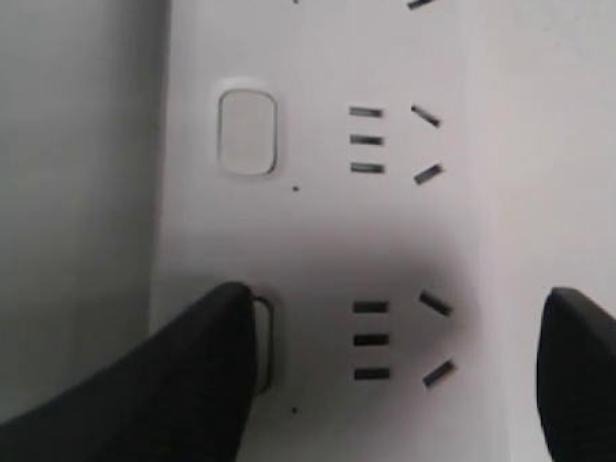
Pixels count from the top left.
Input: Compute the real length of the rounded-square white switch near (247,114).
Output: approximately 1.6 centimetres
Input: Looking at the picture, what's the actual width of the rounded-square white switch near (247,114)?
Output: approximately 1.1 centimetres
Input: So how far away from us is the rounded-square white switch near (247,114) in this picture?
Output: approximately 12.7 centimetres
